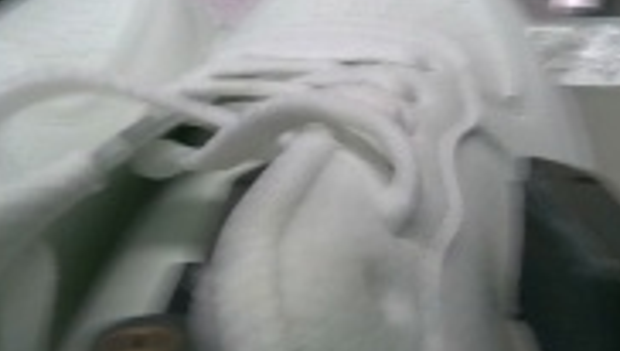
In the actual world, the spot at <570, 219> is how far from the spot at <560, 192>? 0.8 cm
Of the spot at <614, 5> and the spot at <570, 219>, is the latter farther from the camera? no
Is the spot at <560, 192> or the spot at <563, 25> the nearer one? the spot at <560, 192>
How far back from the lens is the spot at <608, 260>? 7.4 cm
